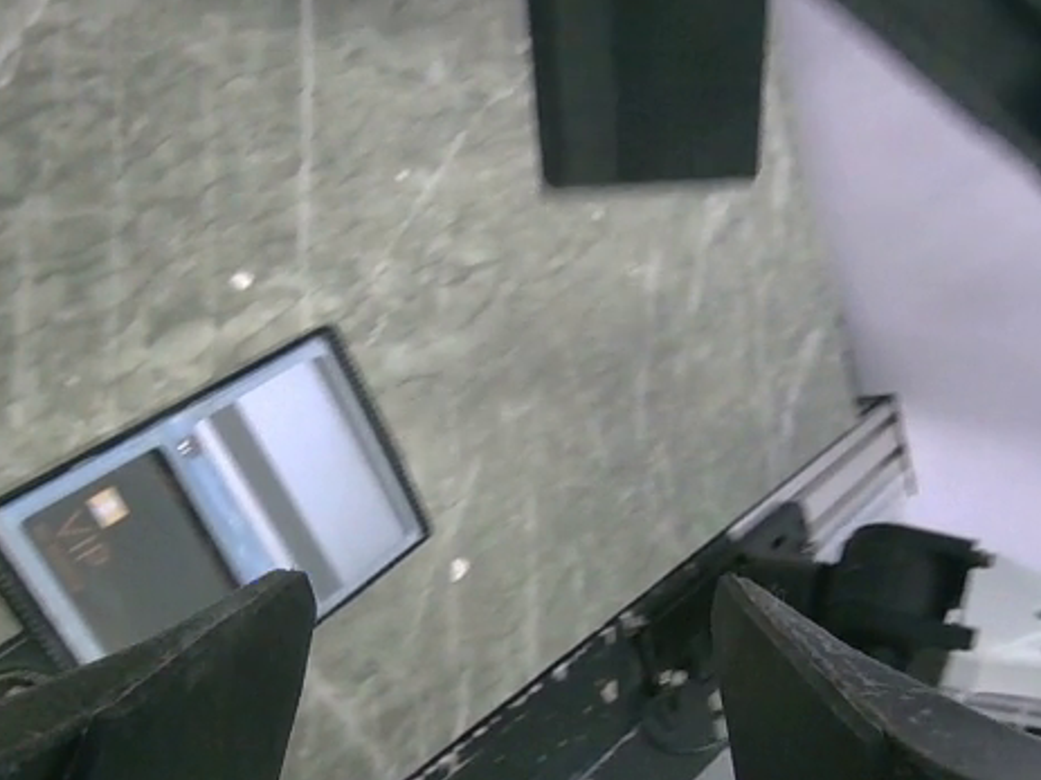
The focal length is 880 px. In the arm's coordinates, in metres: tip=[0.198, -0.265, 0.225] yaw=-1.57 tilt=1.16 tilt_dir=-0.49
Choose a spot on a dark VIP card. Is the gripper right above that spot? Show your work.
Dark VIP card: at (129, 549)
Spot straight below the gripper: (101, 574)
Offset right in the picture ≈ 0.009 m
Offset up in the picture ≈ 0.008 m
Picture right, in the arm's axes = (cos(yaw), sin(yaw)) = (cos(-1.57), sin(-1.57)) = (0.001, -1.000)
Picture up, in the arm's axes = (-sin(yaw), cos(yaw)) = (1.000, 0.001)
Move = offset right · picture right + offset up · picture up = 0.009 · (0.001, -1.000) + 0.008 · (1.000, 0.001) = (0.008, -0.009) m
Target = tip + move = (0.198, -0.265) + (0.008, -0.009) = (0.206, -0.274) m
Length of the move = √(0.008² + (-0.009)²) = 0.012 m
Lined up (within 0.02 m)? 0.012 < 0.02, so yes
